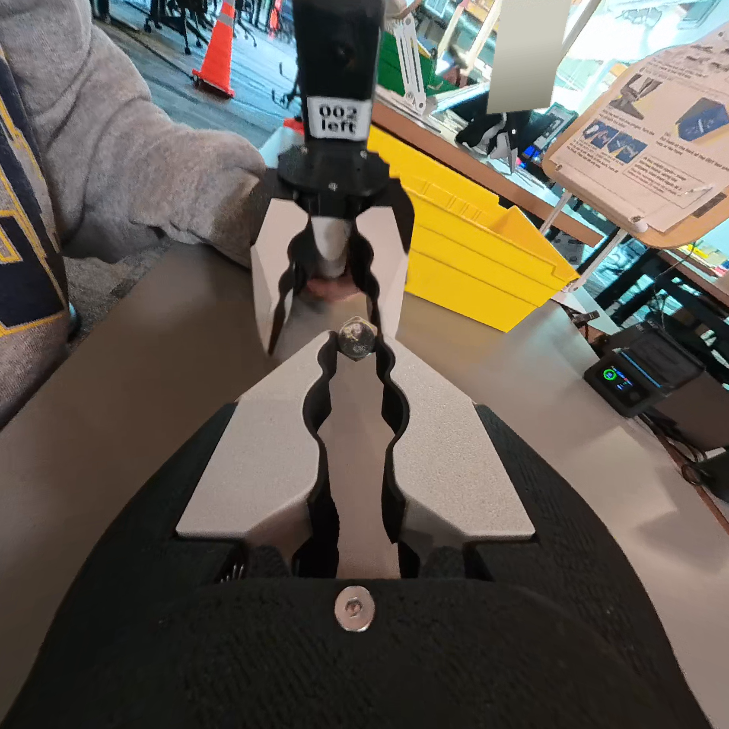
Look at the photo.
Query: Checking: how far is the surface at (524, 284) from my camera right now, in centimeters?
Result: The depth is 39.5 centimeters.
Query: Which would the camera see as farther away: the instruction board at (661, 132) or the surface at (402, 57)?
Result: That would be the surface at (402, 57).
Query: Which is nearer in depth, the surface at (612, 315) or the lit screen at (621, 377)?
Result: It's the lit screen at (621, 377).
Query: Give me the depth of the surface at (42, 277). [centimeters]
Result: Its depth is about 19.0 centimeters.
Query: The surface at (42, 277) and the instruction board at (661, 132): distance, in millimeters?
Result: Approximately 843 millimeters.
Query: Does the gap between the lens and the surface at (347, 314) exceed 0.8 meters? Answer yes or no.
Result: no
